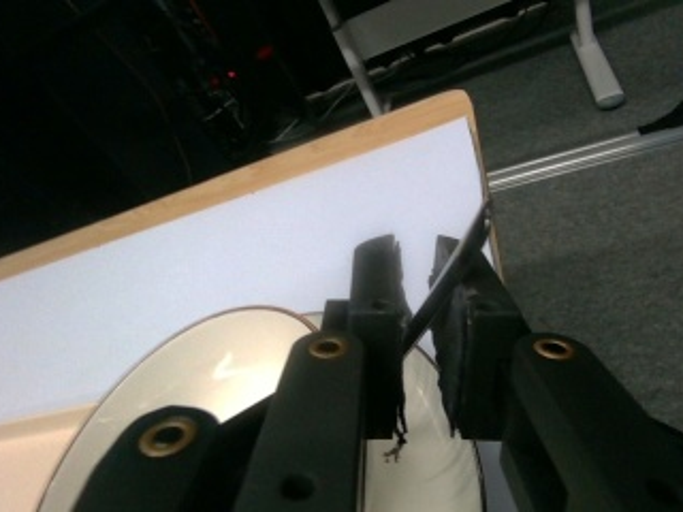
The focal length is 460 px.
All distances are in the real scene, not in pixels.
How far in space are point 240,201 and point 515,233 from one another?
85.1cm

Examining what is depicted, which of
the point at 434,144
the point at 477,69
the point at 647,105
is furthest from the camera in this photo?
the point at 477,69

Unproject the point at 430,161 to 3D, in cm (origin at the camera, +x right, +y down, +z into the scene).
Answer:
(6.4, -6.8, 33.1)

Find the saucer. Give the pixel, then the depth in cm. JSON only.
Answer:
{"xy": [182, 374], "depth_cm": 18.5}

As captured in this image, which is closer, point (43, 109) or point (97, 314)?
point (97, 314)

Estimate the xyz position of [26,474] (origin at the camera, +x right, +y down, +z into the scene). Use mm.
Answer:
(-192, 134, 292)

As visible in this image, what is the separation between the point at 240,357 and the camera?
6.99 inches

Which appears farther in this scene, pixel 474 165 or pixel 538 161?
pixel 538 161

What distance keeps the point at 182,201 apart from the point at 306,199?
226 mm

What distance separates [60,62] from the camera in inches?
50.30

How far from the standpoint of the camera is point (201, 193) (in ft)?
1.74

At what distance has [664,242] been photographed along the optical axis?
902mm

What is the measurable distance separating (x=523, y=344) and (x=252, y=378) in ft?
0.40

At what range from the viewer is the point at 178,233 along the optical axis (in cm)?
43.9

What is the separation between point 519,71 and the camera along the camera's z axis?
1.60m

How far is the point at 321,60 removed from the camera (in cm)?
204.0

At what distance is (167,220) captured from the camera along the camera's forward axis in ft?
1.70

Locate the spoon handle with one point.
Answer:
(449, 280)

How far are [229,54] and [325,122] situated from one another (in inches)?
20.12
